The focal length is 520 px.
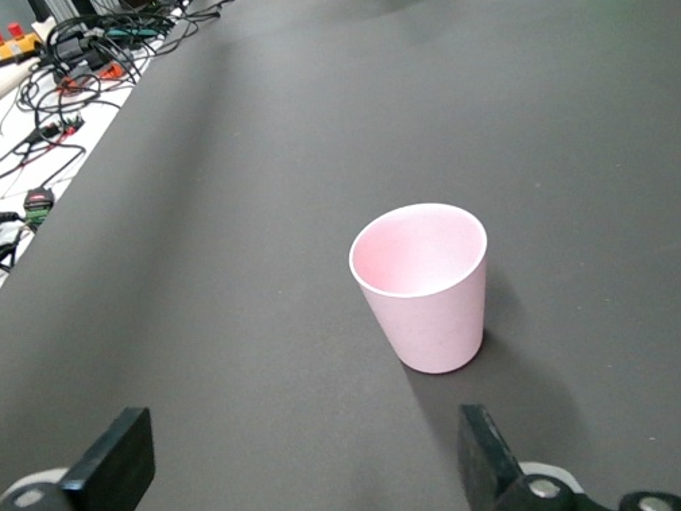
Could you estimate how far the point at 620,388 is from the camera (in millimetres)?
278

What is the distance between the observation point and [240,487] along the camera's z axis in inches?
11.66

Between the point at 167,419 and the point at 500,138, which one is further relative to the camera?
the point at 500,138

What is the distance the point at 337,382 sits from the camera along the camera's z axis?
0.334m

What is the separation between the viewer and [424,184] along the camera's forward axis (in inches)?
18.92

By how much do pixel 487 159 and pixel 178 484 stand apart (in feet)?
1.197

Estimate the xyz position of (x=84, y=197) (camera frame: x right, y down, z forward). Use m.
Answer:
(-0.332, -0.075, 0.673)

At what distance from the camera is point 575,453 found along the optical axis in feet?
0.851

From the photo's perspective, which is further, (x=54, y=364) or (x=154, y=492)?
(x=54, y=364)

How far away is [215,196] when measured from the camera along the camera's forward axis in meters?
0.575

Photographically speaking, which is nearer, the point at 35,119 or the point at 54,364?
the point at 54,364

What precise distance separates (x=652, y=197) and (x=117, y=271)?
1.542 ft

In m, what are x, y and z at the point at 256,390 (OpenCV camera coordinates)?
(-0.055, 0.089, 0.348)

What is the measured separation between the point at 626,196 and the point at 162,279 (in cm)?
39.5

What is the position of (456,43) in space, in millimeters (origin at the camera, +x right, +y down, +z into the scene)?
(164, -299, 729)

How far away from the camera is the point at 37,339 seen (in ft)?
1.510

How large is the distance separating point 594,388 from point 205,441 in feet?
0.755

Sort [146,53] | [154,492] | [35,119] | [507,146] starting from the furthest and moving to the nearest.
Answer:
[146,53] > [35,119] > [507,146] > [154,492]

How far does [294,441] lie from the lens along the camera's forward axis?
1.016 feet

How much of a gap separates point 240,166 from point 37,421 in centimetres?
34.1

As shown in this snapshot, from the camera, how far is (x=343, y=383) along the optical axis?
0.332m

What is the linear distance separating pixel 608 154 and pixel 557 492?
0.402 m

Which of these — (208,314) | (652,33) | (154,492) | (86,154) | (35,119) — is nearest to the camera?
(154,492)
